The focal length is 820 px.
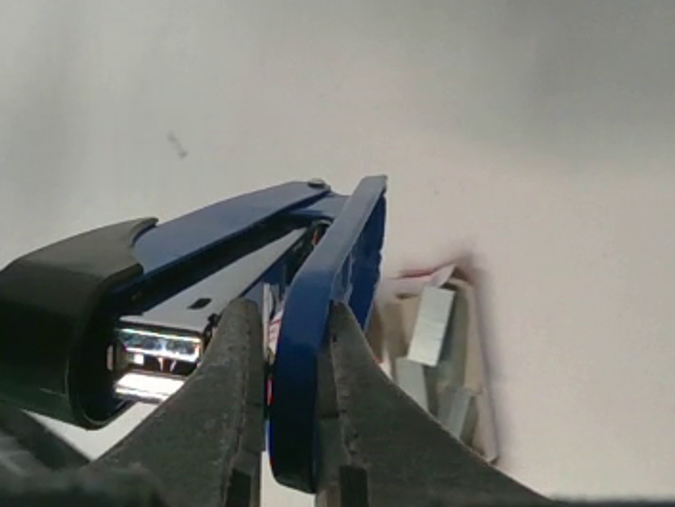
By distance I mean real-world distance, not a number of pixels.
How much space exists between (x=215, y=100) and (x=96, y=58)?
5.38 inches

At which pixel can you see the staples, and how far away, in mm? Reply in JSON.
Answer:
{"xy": [433, 326], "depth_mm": 329}

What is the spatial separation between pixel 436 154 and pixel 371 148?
0.122 feet

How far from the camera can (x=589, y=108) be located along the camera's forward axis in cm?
29.9

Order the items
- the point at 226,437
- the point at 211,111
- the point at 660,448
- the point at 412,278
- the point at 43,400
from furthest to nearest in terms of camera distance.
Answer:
the point at 211,111, the point at 412,278, the point at 660,448, the point at 43,400, the point at 226,437

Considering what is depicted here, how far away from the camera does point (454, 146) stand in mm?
339

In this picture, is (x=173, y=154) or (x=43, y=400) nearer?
(x=43, y=400)

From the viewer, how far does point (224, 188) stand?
0.44 m

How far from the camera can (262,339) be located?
0.12 m

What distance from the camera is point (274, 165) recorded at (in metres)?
0.41

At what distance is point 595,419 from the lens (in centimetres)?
29.0

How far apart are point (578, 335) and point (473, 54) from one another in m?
0.12

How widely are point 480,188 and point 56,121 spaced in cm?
35.7

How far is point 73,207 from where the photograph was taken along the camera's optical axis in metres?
0.54

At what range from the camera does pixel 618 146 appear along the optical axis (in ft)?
0.96

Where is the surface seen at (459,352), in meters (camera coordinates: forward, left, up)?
(0.326, -0.047, -0.039)

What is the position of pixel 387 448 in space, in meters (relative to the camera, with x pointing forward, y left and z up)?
(0.084, -0.005, -0.019)

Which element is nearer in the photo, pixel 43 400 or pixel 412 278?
pixel 43 400
